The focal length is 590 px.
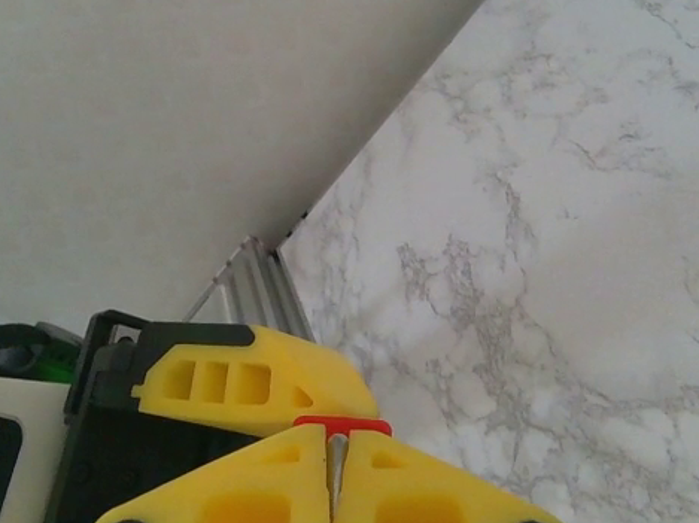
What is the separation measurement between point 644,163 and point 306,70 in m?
0.383

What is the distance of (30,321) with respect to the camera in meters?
0.697

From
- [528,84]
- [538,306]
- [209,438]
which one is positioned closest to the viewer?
[209,438]

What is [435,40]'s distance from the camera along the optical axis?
0.655 metres

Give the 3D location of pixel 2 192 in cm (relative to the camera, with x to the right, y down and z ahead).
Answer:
(-36.7, -7.2, 60.1)

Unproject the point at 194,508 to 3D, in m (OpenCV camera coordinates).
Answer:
(-0.018, 0.029, 0.069)

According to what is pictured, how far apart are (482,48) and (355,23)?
0.500 ft

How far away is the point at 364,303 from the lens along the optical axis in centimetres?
49.8

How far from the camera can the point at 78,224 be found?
0.647 m

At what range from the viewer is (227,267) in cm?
73.0

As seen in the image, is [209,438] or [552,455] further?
[552,455]

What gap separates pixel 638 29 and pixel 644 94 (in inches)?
2.47

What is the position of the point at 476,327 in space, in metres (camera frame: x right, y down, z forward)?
(0.084, 0.043, 0.397)

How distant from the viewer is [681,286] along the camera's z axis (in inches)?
12.12

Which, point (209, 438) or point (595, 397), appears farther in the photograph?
point (595, 397)

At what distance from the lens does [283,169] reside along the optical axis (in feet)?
2.246

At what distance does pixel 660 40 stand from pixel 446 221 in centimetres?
19.1

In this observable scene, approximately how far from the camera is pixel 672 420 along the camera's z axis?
0.930 ft

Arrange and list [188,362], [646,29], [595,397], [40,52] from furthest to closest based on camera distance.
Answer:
[40,52], [646,29], [595,397], [188,362]

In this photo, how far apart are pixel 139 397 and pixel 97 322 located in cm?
4.3

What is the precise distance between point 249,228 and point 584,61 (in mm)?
423

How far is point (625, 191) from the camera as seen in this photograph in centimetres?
35.8
